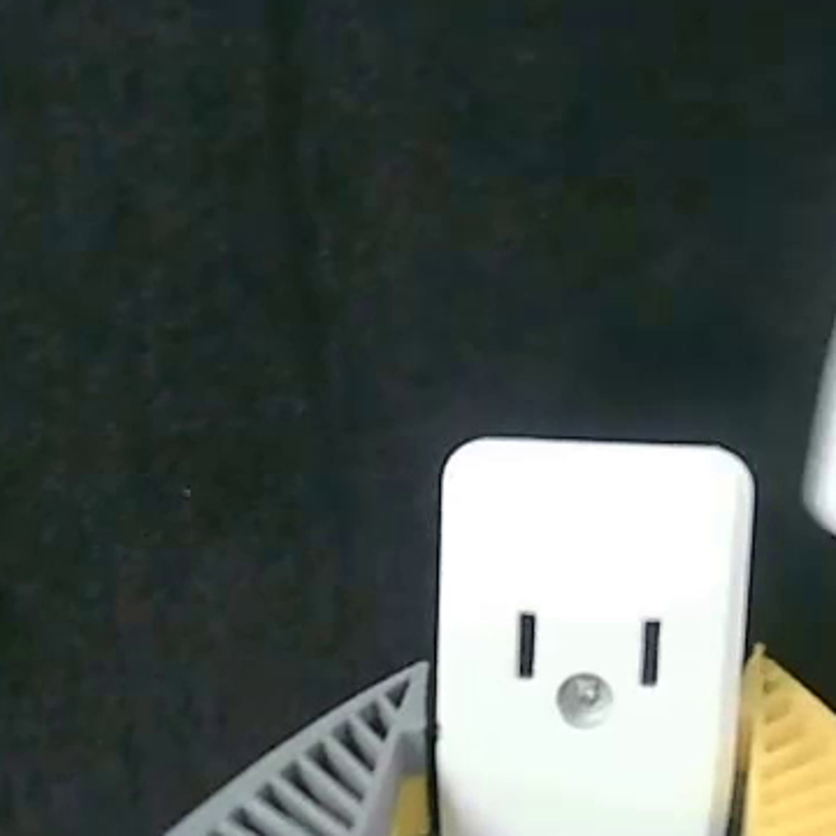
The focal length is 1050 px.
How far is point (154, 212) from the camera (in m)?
0.14
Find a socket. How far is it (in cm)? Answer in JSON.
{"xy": [591, 667], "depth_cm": 10.6}
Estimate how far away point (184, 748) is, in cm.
14.6
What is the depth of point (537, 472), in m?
0.11
